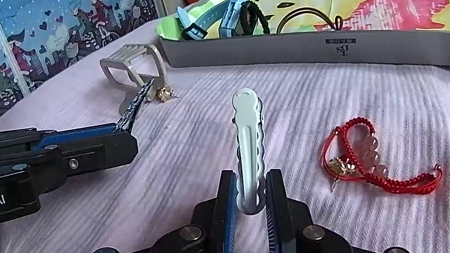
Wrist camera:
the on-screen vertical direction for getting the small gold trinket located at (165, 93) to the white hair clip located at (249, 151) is down
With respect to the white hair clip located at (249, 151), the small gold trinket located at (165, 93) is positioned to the left in the frame.
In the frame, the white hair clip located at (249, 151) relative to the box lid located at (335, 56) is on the left.
